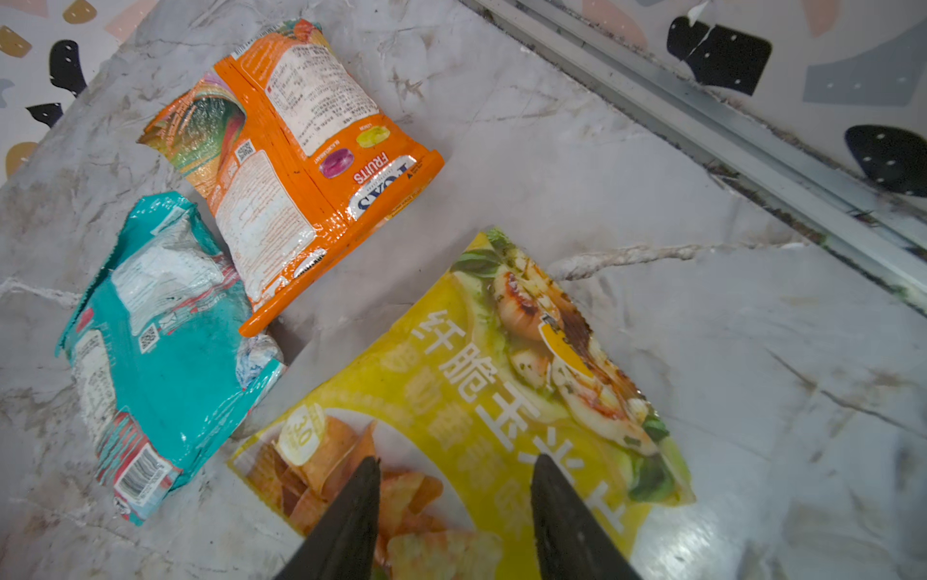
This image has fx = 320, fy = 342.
When the yellow packet at column 477, row 392 and the teal packet at column 165, row 361 are compared by distance to the fingertips, the closer is the yellow packet.
The planar move that aligns the end effector with the orange packet at column 291, row 166 is nine centimetres left and seven centimetres up.
The orange packet at column 291, row 166 lies ahead of the gripper tips, along the gripper axis, by eleven centimetres.
